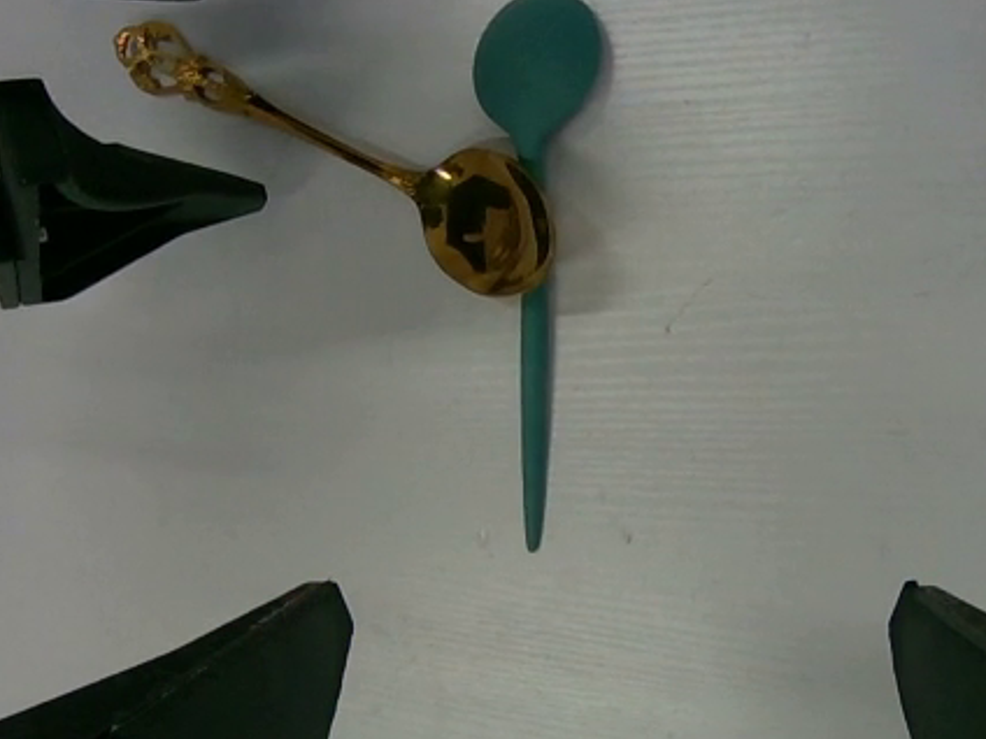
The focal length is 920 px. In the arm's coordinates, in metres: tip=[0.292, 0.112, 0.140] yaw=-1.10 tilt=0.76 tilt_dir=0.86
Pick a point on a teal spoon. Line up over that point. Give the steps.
Teal spoon: pixel (540, 49)
Where the gripper would land: (776, 473)
Gap right in the image ≈ -0.070 m
Gap up in the image ≈ 0.127 m
Image right, in the arm's axes = (cos(yaw), sin(yaw)) = (cos(-1.10), sin(-1.10)) = (0.454, -0.891)
Image up, in the arm's axes = (-sin(yaw), cos(yaw)) = (0.891, 0.454)
Move = gap right × image right + gap up × image up = -0.070 × (0.454, -0.891) + 0.127 × (0.891, 0.454) = (0.081, 0.120) m
Target = tip + move = (0.292, 0.112) + (0.081, 0.120) = (0.373, 0.232) m
Length of the move = √(0.081² + 0.120²) = 0.145 m
Lined up already (within 0.02 m)? 0.145 ≥ 0.02, so no
